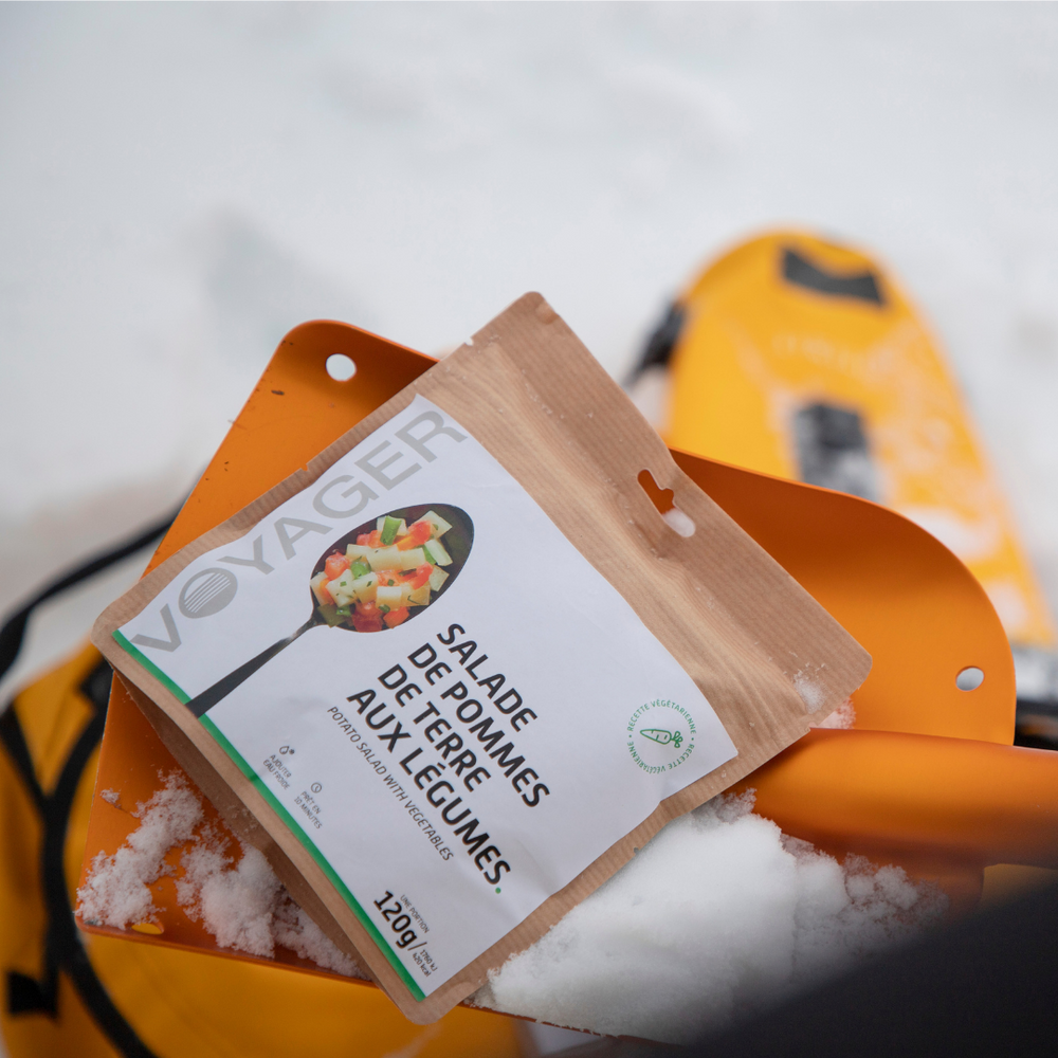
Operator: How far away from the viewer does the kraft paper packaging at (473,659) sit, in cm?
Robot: 34.8
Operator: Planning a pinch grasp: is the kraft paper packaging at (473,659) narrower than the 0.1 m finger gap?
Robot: No
